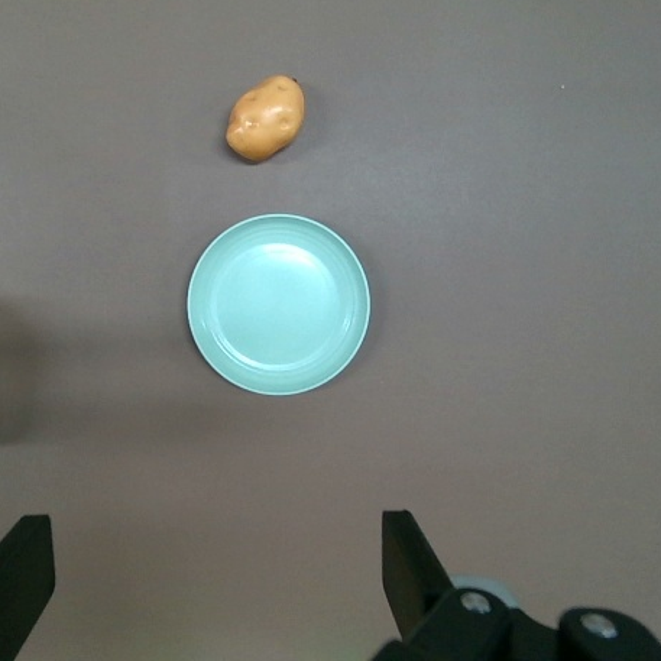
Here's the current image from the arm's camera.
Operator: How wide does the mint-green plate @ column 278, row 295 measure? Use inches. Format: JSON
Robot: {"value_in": 8}
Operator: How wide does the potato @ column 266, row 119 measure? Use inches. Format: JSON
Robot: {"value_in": 4}
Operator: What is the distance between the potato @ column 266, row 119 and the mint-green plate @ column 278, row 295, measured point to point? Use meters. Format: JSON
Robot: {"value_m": 0.19}
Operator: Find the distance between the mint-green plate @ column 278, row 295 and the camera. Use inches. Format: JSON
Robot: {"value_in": 25}
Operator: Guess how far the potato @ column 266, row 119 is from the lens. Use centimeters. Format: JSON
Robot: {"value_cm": 56}
